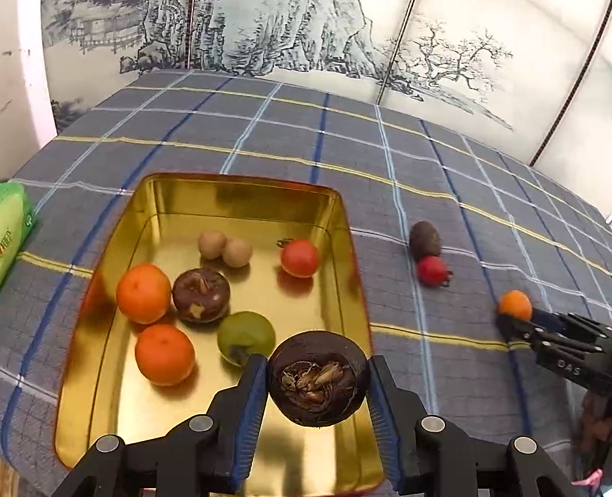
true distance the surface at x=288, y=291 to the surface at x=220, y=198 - 10.4 cm
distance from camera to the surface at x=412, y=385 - 21.4 cm
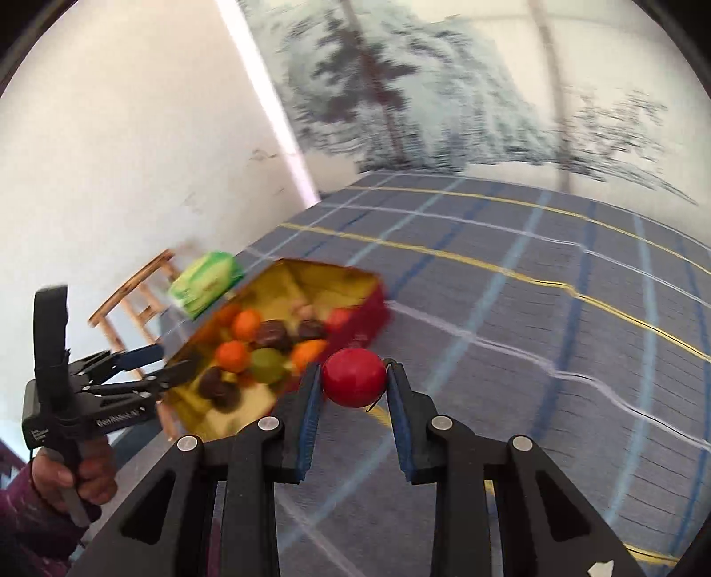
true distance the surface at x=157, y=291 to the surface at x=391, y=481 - 108.1 cm
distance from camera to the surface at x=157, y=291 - 87.5 cm
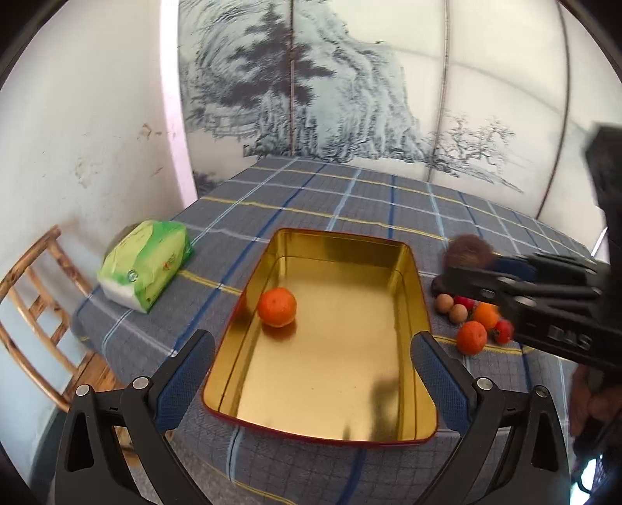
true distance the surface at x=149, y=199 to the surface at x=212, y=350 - 102.3 cm
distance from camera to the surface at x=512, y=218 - 50.6 cm
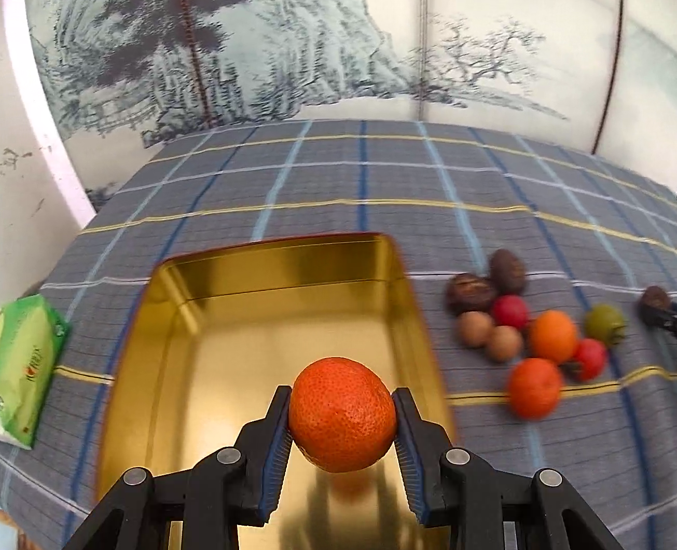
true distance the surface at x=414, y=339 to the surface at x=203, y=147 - 52.9 cm
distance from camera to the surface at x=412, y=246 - 28.2 cm
